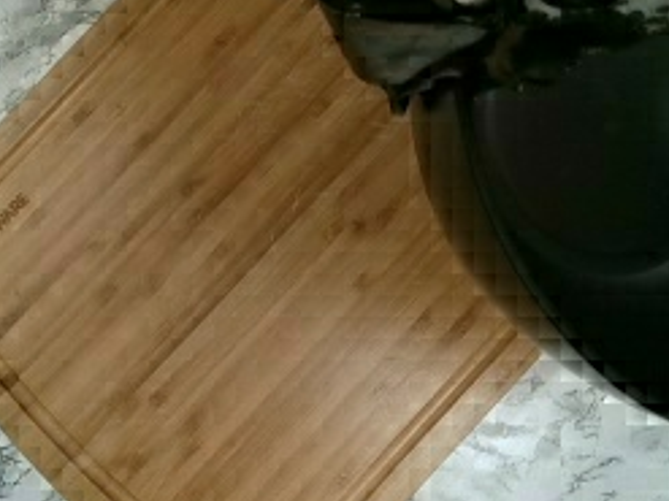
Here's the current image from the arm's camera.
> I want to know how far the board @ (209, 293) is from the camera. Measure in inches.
17.2 in
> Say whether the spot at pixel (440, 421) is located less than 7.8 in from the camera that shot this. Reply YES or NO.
NO
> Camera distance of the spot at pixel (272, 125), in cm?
44.9 cm
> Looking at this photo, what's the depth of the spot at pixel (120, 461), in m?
0.429 m
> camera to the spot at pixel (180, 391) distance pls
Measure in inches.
17.0 in
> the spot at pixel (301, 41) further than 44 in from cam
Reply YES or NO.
NO
